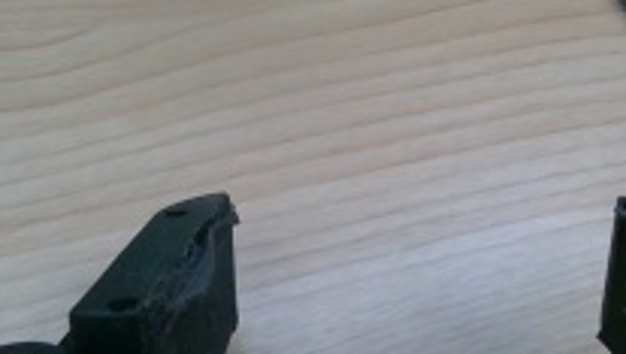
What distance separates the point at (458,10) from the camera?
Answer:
The point at (458,10) sits about 175 mm away.
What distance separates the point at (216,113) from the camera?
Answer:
The point at (216,113) sits about 145 mm away.
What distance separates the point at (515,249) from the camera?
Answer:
The point at (515,249) sits about 129 mm away.
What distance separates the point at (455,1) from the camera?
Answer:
The point at (455,1) sits about 177 mm away.
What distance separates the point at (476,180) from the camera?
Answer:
The point at (476,180) sits about 139 mm away.
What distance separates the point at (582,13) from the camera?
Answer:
The point at (582,13) sits about 179 mm away.
